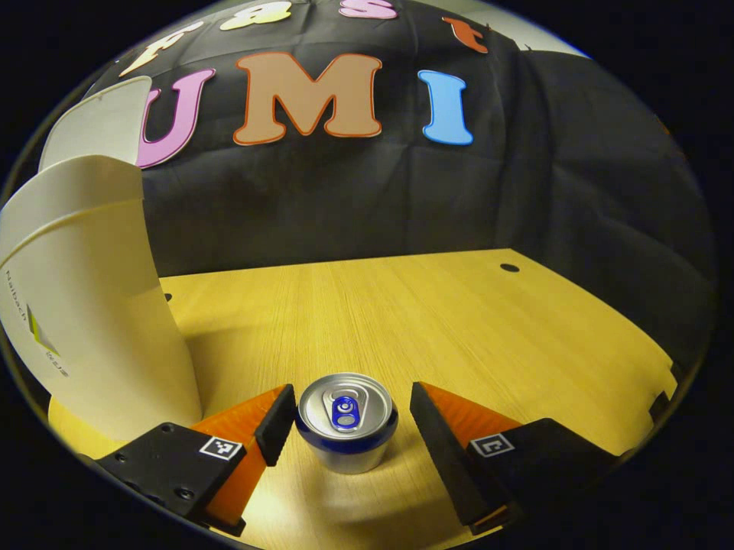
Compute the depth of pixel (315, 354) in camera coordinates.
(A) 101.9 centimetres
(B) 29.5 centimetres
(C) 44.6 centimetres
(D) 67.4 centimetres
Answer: B
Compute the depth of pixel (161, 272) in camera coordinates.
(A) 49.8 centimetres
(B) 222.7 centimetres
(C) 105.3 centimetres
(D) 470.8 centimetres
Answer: A
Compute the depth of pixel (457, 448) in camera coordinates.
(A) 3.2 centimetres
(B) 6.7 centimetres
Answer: B
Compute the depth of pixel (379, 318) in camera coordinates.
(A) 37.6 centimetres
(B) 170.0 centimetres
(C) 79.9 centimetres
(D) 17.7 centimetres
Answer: A
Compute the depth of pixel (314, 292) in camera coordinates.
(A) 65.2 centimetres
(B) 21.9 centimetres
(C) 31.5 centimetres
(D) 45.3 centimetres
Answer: D
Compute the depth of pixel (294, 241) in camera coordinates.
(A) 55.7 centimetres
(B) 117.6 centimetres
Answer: A
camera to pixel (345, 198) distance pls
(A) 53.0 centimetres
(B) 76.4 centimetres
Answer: A
